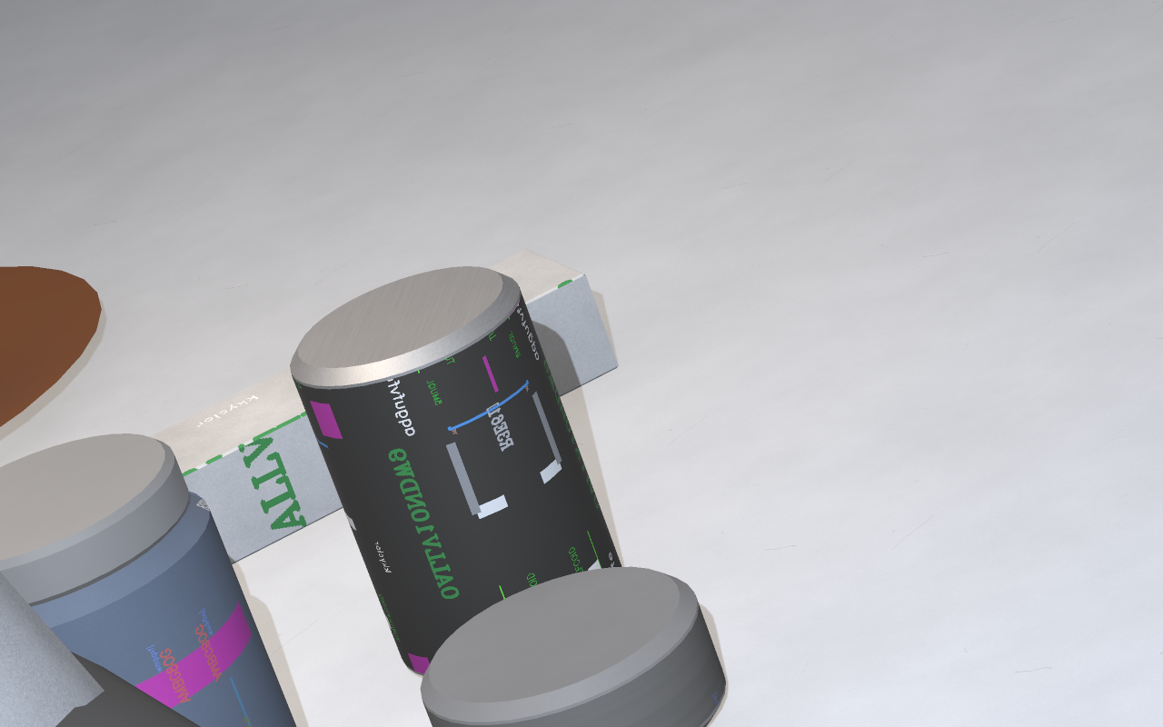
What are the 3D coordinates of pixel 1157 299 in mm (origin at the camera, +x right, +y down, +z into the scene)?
(188, -21, 1541)

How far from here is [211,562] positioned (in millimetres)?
1264

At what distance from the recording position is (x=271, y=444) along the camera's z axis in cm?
159.4

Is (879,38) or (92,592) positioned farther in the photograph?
(879,38)

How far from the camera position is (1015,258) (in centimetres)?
161.5

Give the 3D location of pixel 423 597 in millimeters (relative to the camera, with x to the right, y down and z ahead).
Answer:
(-48, 71, 1432)

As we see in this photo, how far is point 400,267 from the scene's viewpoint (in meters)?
1.817

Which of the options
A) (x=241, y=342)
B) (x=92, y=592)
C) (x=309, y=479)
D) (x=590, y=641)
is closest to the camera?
(x=92, y=592)

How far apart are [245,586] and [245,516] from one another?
30 mm

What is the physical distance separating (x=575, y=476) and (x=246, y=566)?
0.630ft

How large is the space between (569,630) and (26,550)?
19.6 cm

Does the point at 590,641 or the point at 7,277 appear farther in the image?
the point at 7,277

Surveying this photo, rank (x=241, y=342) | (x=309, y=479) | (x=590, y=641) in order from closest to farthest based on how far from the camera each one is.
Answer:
1. (x=590, y=641)
2. (x=309, y=479)
3. (x=241, y=342)

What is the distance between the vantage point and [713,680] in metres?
1.363

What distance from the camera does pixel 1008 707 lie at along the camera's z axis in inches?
51.65

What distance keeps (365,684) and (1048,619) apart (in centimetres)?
23.4

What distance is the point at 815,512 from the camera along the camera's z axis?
1.476 metres

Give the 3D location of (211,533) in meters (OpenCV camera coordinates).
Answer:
(-0.099, 0.046, 1.268)

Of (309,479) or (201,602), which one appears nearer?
(201,602)

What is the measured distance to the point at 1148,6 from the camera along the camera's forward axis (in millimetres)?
1805

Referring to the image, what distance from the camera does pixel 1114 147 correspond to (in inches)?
66.14

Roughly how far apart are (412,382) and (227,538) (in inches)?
8.36

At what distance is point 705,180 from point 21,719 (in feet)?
2.639
